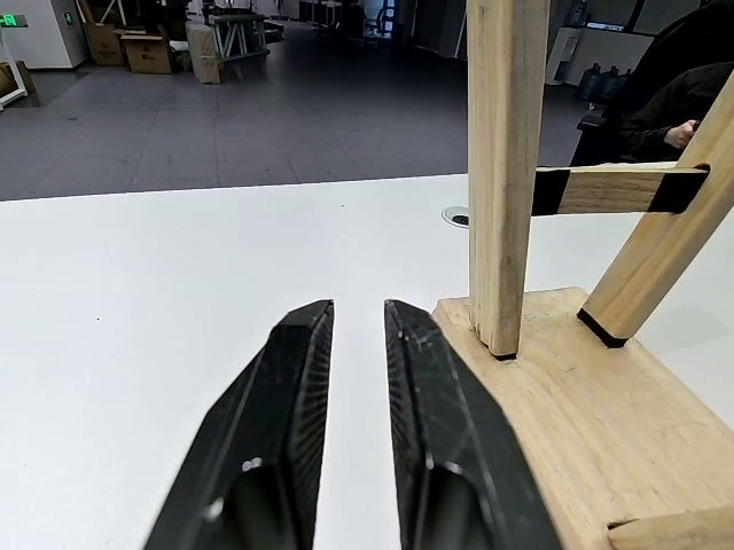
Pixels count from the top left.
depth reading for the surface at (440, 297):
13 inches
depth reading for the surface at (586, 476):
7 inches
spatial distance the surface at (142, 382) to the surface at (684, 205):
14 inches
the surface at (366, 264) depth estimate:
14 inches
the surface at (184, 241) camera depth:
14 inches
